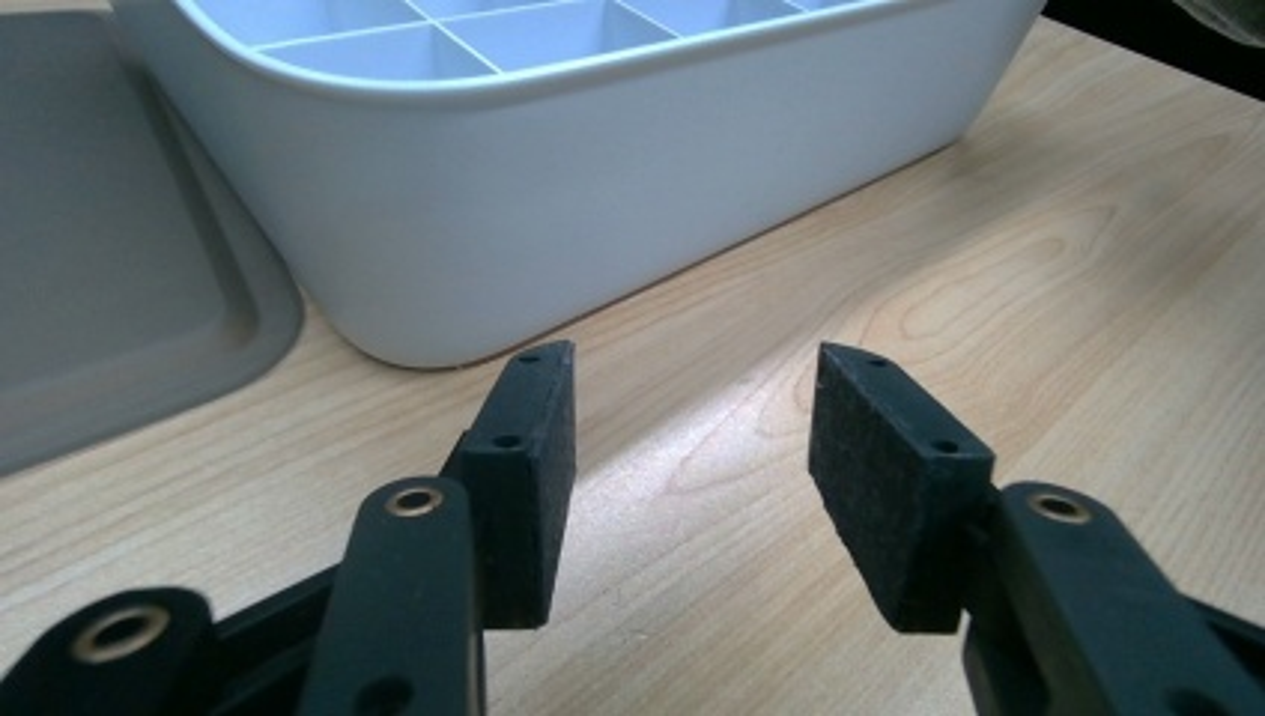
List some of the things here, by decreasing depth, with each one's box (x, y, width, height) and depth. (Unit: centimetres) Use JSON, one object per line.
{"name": "gray tray", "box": [0, 12, 301, 462], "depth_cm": 16.8}
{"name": "light blue plastic organizer", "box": [113, 0, 928, 367], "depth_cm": 12.0}

